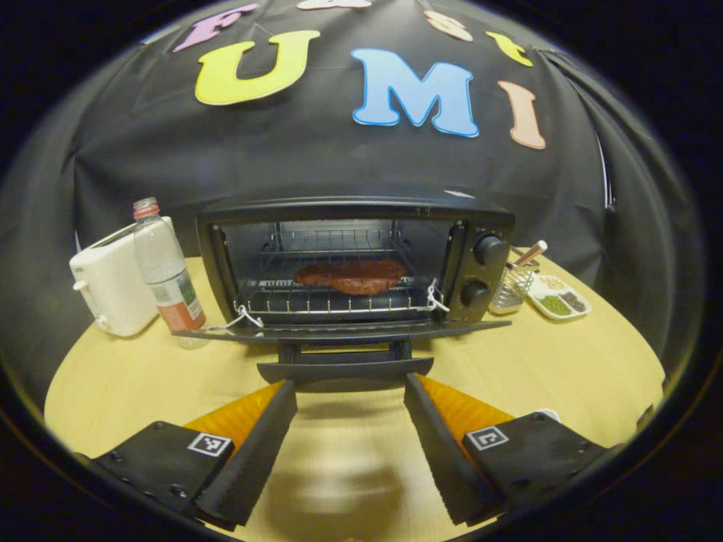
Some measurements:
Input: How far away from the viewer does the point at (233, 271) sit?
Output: About 26.4 cm.
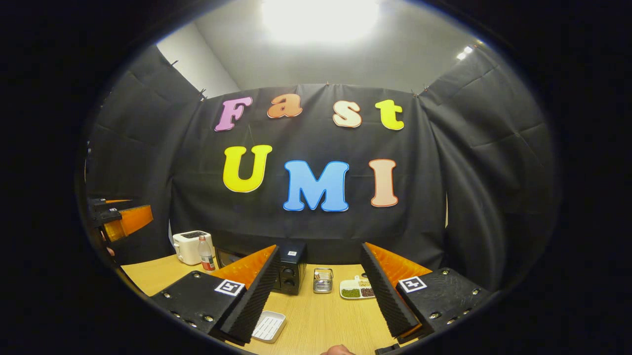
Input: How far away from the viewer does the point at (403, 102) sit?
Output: About 94.9 cm.
